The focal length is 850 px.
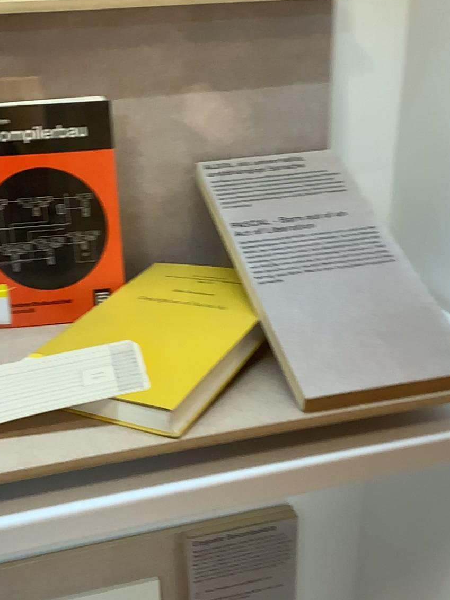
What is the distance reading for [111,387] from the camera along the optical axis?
0.63 metres

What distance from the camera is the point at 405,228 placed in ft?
3.12

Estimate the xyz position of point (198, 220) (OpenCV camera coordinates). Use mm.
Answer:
(-27, -82, 876)

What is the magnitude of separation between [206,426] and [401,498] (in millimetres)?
491

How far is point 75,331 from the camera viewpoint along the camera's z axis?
2.43 feet

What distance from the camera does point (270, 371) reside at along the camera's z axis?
0.68 metres

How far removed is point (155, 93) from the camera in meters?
0.79

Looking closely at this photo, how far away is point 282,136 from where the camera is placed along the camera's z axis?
872 millimetres

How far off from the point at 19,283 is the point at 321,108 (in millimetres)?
359

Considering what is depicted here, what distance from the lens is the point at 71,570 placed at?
1.05 metres

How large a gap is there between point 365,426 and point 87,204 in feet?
1.07

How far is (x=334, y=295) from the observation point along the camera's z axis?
0.72 m

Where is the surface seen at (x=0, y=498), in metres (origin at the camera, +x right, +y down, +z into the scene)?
(-0.16, 0.15, 0.61)

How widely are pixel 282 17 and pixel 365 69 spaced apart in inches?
5.6

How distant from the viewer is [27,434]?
2.07 feet

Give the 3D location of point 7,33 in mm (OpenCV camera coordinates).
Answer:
(-194, -239, 755)
